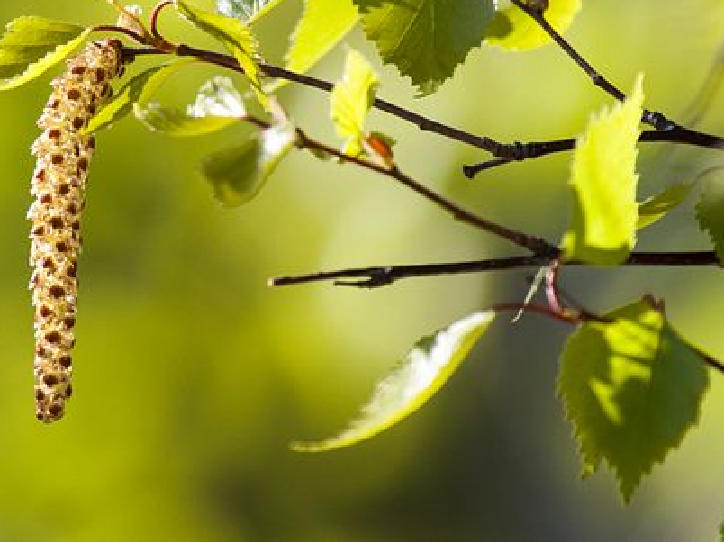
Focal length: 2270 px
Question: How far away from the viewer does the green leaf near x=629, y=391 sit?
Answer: About 0.285 m from the camera.

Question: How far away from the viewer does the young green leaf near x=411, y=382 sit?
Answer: About 0.284 m from the camera.

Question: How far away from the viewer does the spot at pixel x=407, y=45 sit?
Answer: About 0.319 m from the camera.

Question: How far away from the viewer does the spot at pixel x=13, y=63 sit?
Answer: About 0.312 m from the camera.

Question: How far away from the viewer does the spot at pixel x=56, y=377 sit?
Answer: About 0.322 m from the camera.

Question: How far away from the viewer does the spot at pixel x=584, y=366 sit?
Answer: About 0.290 m from the camera.

